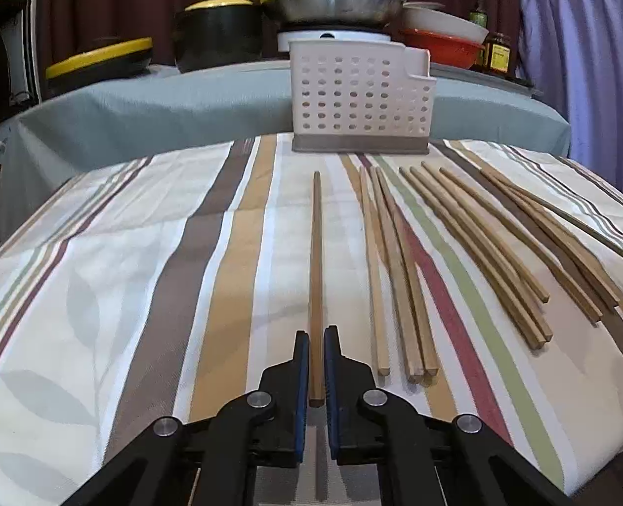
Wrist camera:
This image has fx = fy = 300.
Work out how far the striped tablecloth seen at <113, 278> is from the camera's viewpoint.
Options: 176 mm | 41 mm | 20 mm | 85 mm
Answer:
176 mm
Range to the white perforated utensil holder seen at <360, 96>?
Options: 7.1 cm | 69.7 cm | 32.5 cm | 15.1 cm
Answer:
32.5 cm
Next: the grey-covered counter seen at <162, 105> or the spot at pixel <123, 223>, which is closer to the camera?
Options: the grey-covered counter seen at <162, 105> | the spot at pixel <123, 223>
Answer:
the spot at pixel <123, 223>
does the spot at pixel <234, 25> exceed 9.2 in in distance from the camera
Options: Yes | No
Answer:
Yes
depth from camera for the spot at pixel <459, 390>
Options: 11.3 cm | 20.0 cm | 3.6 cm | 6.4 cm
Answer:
11.3 cm
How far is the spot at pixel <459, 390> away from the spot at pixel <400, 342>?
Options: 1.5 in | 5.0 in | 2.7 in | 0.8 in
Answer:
1.5 in
